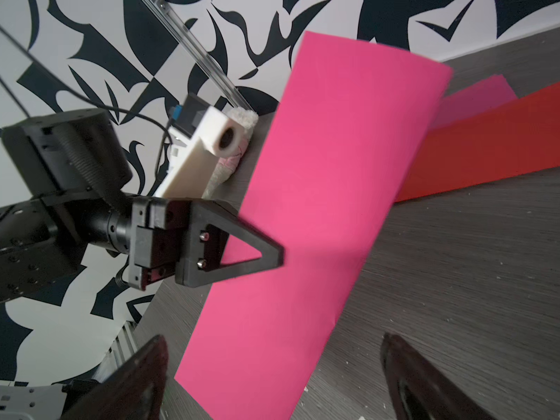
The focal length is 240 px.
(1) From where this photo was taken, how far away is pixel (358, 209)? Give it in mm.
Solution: I'd estimate 159 millimeters.
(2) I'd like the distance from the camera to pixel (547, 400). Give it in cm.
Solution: Its depth is about 17.4 centimeters.
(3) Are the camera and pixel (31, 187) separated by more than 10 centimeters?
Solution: Yep
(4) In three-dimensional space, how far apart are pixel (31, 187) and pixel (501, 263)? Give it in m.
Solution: Approximately 0.417 meters.
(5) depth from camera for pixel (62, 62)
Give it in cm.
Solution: Its depth is about 52.9 centimeters.
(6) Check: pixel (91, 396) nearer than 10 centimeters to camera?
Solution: Yep
